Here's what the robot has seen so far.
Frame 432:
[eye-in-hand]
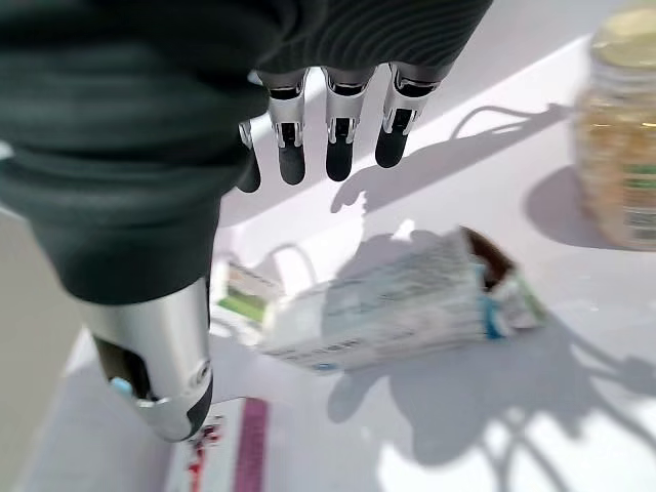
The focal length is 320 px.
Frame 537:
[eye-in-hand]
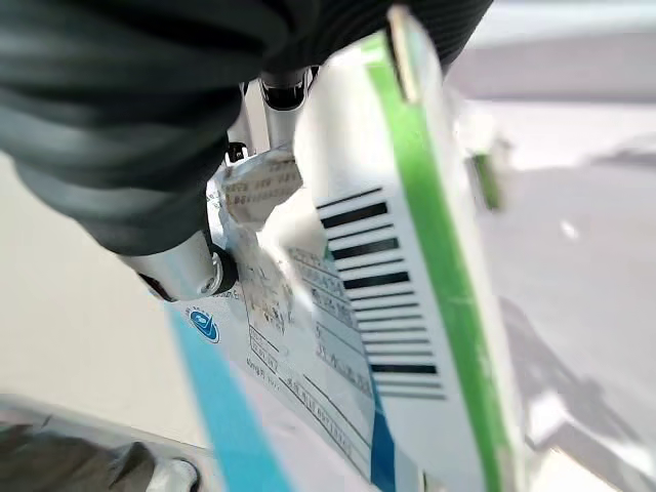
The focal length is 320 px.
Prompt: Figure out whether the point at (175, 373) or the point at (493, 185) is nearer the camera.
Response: point at (493, 185)

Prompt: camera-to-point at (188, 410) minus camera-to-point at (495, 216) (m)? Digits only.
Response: 0.42

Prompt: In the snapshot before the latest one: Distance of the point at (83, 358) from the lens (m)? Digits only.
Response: 0.22

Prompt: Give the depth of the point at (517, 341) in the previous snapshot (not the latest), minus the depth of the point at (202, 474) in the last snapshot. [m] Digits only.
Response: -0.75

